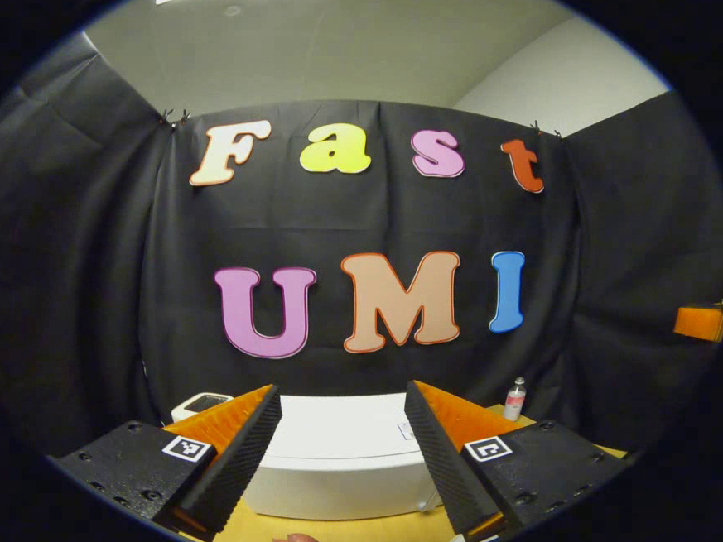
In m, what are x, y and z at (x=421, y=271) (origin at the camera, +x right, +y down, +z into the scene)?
(0.169, 0.003, 0.727)

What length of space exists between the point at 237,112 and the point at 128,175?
1.666 feet

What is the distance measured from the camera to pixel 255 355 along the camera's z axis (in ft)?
2.131

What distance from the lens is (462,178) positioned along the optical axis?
31.92 inches

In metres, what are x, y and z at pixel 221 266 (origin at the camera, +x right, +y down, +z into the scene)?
(-0.397, -0.015, 0.679)

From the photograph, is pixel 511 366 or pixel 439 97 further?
pixel 439 97

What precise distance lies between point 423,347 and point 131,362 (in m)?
0.886

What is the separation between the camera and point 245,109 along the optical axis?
31.35 inches

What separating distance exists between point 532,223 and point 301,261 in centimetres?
81.9

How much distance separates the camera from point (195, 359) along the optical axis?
0.623 metres

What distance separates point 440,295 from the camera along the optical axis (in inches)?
28.55

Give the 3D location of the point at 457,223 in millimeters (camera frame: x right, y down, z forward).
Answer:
(299, -163, 772)

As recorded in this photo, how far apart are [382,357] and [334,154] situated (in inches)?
28.29

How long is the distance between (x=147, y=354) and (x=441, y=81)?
2.702 metres

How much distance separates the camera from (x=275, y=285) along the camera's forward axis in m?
0.685

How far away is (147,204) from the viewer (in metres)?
0.638

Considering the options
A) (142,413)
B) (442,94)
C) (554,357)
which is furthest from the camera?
(442,94)

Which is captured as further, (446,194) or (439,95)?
(439,95)

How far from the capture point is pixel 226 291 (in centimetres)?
66.4

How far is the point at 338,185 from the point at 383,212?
0.541 feet

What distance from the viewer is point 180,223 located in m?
0.680

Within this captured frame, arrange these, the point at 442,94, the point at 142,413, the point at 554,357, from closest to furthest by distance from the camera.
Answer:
1. the point at 142,413
2. the point at 554,357
3. the point at 442,94
